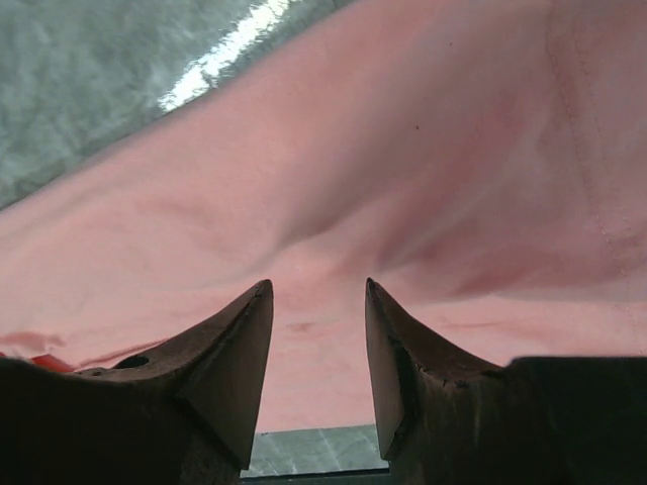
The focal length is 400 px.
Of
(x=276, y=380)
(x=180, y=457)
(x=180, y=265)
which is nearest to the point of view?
(x=180, y=457)

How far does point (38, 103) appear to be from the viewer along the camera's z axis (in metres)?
0.165

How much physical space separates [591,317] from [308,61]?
156 mm

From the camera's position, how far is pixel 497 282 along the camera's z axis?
0.169 metres

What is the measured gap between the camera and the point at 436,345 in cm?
8.6

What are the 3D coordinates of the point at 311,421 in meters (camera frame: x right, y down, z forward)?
(-0.014, 0.131, 0.285)

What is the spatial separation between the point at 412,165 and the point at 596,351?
0.412ft

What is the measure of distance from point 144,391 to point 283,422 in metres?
0.273

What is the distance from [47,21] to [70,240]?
0.116 m

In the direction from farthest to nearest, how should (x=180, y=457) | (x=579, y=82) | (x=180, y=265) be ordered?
(x=180, y=265), (x=579, y=82), (x=180, y=457)

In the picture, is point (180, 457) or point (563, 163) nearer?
point (180, 457)

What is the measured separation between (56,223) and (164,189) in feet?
0.259

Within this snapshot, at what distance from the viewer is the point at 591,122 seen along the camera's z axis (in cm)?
12.2

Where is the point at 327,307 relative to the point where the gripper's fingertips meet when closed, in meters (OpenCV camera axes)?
(0.003, 0.016, 0.055)

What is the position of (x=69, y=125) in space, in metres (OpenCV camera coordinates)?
(-0.112, -0.049, 0.168)

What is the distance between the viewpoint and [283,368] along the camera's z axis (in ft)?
0.816

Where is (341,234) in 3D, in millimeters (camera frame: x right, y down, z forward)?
(4, -2, 173)

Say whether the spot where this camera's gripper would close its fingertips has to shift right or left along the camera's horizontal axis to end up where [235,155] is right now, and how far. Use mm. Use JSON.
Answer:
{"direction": "left", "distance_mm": 33}

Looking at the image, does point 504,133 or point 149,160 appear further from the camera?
point 149,160

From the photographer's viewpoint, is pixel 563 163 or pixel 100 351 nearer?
pixel 563 163

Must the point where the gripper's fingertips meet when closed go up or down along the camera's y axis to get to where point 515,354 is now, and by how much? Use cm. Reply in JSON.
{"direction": "down", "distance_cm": 3.7}

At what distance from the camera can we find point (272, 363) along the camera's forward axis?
248mm

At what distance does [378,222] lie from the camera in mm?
164

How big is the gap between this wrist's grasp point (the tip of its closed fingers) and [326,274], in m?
0.040

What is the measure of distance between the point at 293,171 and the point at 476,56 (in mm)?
76

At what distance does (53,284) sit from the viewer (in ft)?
0.812

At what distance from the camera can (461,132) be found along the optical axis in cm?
13.3
